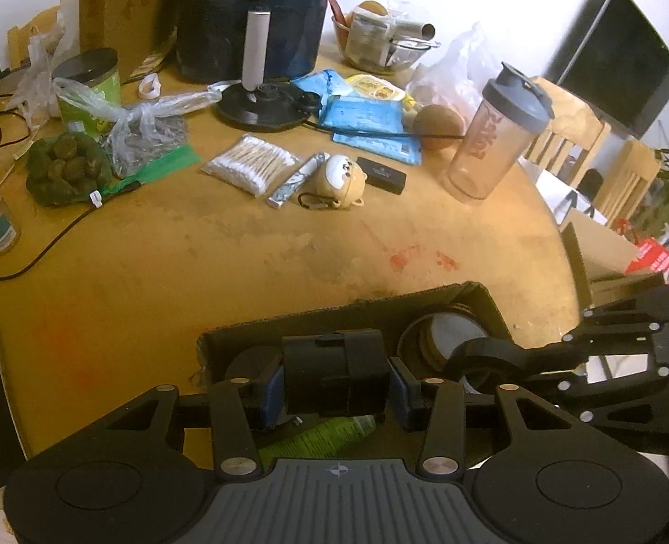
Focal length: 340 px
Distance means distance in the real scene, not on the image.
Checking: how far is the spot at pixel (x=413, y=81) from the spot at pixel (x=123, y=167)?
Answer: 52.6 centimeters
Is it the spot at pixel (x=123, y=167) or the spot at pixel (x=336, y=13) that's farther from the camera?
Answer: the spot at pixel (x=336, y=13)
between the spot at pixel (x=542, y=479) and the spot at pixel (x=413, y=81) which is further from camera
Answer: the spot at pixel (x=413, y=81)
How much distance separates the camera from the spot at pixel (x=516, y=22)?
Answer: 81.4 centimeters
